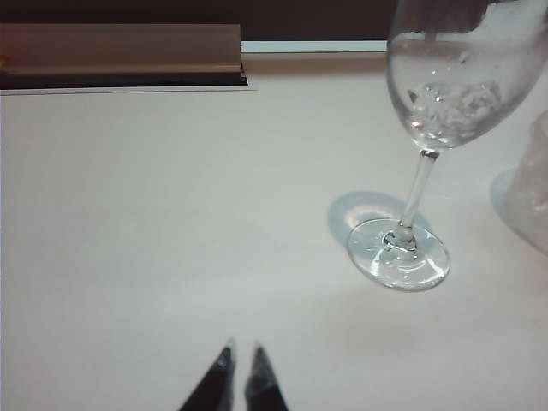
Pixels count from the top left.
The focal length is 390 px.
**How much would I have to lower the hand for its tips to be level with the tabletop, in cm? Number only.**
11.5

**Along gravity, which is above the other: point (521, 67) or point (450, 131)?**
point (521, 67)

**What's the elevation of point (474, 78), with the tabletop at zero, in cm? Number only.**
14.0

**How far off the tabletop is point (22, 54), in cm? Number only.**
1.7

